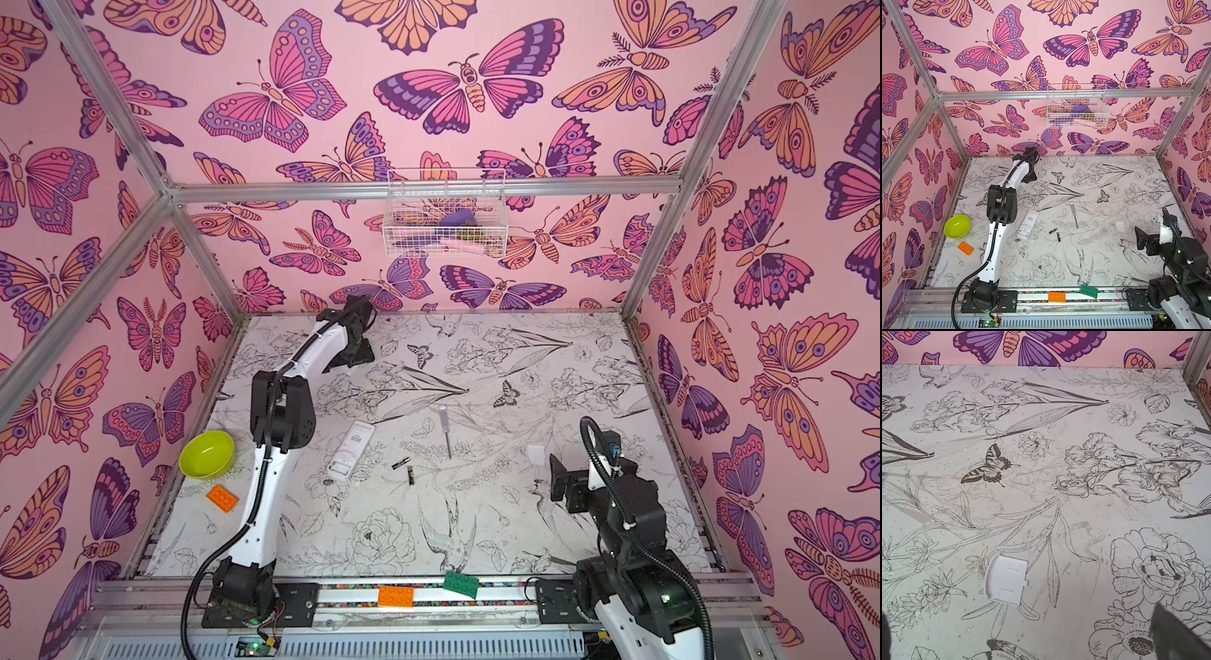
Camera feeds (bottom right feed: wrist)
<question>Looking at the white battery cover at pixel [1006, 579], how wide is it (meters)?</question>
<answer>About 0.048 m.</answer>
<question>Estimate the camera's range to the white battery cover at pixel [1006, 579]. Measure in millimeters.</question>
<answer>It's roughly 304 mm from the lens.</answer>
